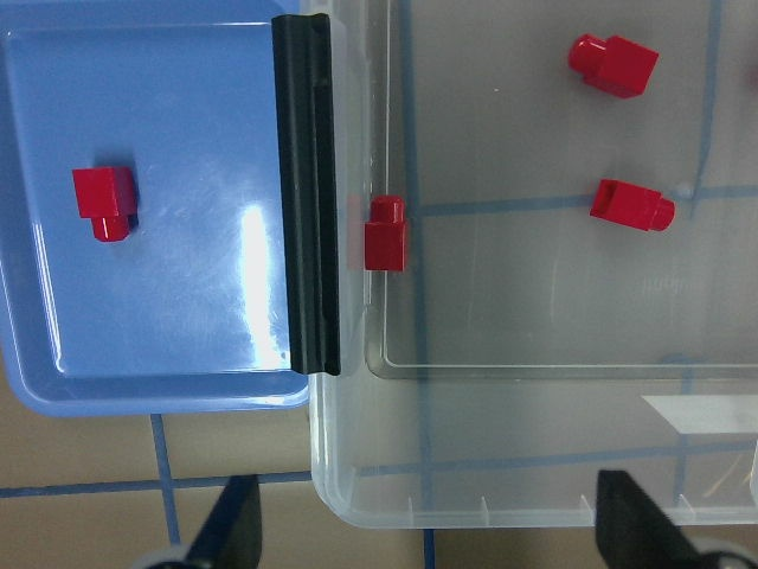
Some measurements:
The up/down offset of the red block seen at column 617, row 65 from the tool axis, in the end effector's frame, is 19.3 centimeters up.
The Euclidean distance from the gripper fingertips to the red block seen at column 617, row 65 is 36.3 centimeters.
